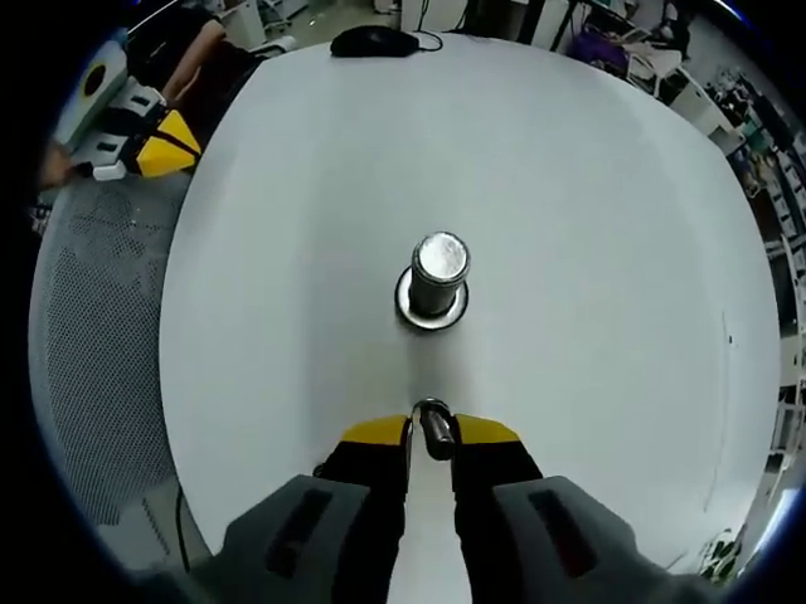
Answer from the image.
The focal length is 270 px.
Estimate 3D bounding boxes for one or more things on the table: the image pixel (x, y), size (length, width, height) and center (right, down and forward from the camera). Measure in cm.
1. silver metal cylinder: [440, 262]; [1.8, 1.8, 6.8]; [1.2, -0.5, 11.2] cm

